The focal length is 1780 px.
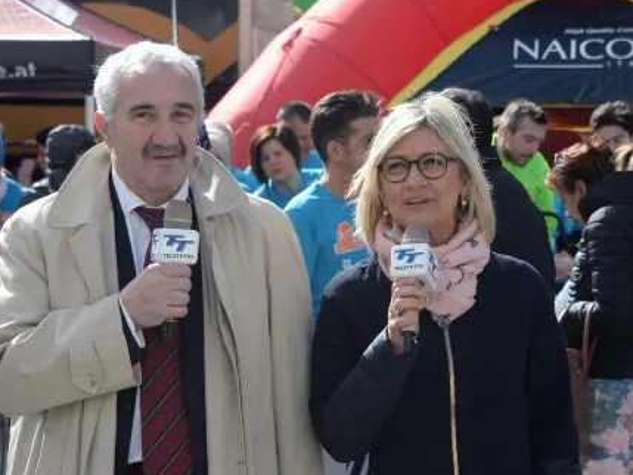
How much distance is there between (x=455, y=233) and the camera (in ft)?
12.6

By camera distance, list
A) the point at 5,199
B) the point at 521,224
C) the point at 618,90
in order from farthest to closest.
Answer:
the point at 618,90 > the point at 5,199 > the point at 521,224

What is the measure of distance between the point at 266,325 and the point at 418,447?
0.41 metres

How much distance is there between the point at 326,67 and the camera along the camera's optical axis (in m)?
13.2

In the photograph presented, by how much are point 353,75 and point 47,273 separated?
9603 mm

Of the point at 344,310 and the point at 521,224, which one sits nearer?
the point at 344,310

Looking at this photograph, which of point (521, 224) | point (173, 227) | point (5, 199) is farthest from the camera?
point (5, 199)

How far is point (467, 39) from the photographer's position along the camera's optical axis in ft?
44.5

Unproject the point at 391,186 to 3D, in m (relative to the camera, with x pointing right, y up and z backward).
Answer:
(0.16, 0.11, -3.81)

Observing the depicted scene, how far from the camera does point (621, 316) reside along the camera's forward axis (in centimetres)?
587

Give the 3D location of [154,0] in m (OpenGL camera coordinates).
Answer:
(-1.57, 2.28, -17.17)

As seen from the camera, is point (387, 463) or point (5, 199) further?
point (5, 199)

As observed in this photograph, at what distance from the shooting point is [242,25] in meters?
17.2

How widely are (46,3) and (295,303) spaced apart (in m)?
9.95

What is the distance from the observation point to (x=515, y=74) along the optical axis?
44.4 ft

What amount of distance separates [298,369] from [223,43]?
13.6 meters

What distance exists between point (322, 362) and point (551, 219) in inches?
226

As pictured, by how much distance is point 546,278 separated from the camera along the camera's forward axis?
559 centimetres

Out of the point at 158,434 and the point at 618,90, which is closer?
the point at 158,434

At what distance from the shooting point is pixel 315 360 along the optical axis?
380 centimetres

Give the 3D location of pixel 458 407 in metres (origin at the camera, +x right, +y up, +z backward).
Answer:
(0.29, -0.35, -3.68)

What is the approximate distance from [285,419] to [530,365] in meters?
0.54

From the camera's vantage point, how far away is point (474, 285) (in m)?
3.72
